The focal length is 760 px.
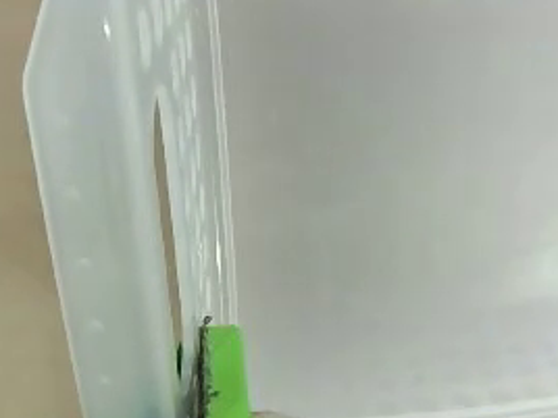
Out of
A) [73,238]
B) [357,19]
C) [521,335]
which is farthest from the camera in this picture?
[521,335]

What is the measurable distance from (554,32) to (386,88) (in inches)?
1.62

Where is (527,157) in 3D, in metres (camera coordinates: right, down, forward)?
(0.059, -0.011, 0.173)

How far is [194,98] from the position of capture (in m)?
0.141

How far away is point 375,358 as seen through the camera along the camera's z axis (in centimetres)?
19.7

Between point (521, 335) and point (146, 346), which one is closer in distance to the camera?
point (146, 346)

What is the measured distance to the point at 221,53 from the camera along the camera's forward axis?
159 mm

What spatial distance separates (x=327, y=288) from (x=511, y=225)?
4.8cm

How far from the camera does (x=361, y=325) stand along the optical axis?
0.192 metres

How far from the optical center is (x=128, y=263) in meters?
0.093

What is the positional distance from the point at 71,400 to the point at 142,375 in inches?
5.40

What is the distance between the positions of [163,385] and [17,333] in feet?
0.415

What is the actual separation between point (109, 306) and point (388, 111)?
92 mm

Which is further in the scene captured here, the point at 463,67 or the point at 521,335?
the point at 521,335

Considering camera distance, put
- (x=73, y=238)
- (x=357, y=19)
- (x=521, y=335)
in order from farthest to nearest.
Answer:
(x=521, y=335) > (x=357, y=19) > (x=73, y=238)

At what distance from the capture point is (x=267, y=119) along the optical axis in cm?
16.6

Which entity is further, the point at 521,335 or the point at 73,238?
the point at 521,335

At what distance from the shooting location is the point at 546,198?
0.584 feet

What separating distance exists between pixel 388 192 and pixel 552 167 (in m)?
0.041

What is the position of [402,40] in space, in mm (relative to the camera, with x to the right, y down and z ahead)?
(27, -36, 160)

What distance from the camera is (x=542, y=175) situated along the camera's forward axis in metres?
0.175

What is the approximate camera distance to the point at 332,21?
0.517ft

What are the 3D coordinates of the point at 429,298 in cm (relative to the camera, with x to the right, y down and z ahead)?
(3.8, 2.3, 18.9)
